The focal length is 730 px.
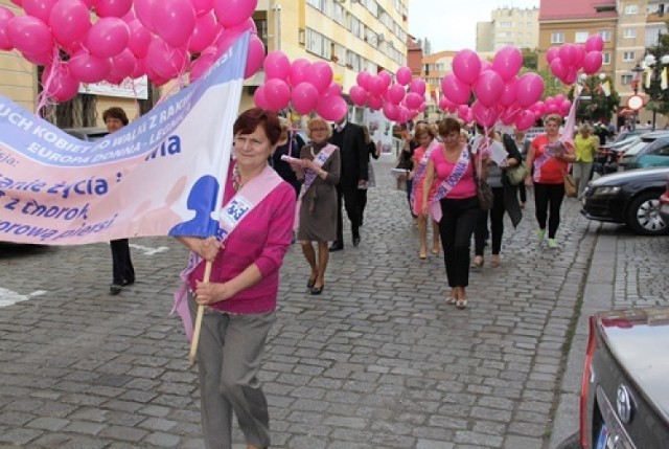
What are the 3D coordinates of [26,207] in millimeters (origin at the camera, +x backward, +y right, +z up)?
(-3805, -1605, 87)

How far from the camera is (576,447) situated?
2.66 metres

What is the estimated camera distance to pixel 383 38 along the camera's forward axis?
65.6 meters

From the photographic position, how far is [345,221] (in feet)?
42.8

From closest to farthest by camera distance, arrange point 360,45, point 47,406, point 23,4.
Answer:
point 47,406 → point 23,4 → point 360,45

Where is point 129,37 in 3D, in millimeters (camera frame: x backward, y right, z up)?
(-6488, -1826, 1664)

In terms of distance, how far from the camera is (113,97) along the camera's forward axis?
905 inches

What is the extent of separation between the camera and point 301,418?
4434mm

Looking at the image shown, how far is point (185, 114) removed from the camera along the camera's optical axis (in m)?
3.39

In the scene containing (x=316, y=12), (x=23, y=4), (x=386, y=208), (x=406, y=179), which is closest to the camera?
(x=23, y=4)

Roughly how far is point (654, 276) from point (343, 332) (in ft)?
13.9

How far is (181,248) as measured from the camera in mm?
10125

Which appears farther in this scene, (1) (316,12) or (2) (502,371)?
(1) (316,12)

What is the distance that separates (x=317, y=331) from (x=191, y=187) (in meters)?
3.28

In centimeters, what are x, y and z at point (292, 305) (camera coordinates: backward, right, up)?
(-716, -42, -79)

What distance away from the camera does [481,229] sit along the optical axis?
29.1 feet

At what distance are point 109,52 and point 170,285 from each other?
106 inches

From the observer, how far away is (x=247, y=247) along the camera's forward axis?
135 inches

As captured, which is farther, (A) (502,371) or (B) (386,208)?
(B) (386,208)

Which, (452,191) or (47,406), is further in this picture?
(452,191)

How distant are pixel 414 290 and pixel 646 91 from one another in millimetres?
39422

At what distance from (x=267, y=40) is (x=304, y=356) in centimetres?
3383

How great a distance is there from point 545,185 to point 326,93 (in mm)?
3291
